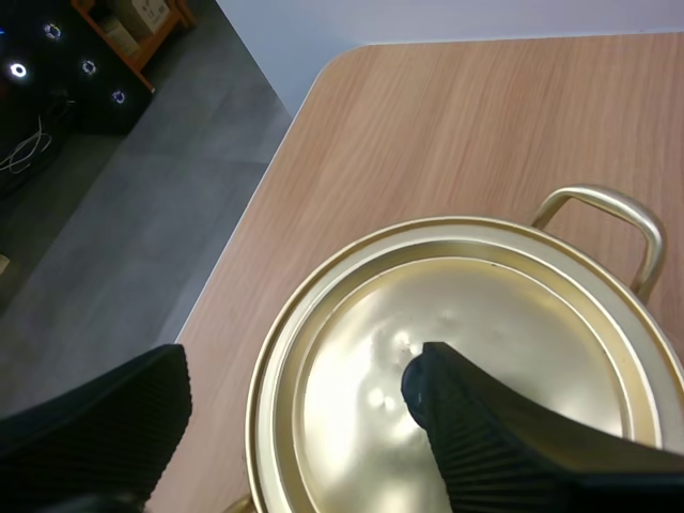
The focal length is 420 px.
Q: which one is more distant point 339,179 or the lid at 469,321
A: point 339,179
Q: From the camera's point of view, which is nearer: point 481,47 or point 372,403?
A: point 372,403
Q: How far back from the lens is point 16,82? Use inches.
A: 76.0
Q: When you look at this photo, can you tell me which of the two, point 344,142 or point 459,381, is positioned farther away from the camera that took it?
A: point 344,142
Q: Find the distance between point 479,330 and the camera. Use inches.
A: 6.9
